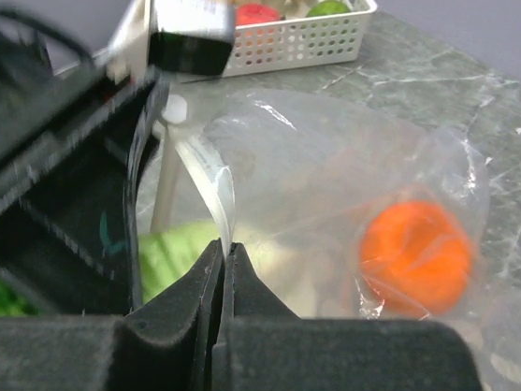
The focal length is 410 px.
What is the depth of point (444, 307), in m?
0.373
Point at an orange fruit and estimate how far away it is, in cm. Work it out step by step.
Pixel: (414, 251)
Endpoints: (382, 212), (453, 307)
Span in the image = √((453 − 382)² + (307 − 212)²) = 119 px
True span ≈ 10.9 cm
Distance = focal length × true span ÷ span in the image = 410 × 10.9 ÷ 119 = 37.6 cm
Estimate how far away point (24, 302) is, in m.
0.153
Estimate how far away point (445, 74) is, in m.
0.585
